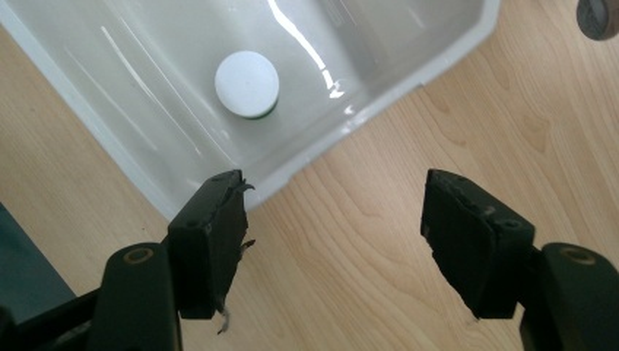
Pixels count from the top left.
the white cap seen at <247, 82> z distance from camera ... 18.9 centimeters
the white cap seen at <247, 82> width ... 3.7 centimeters
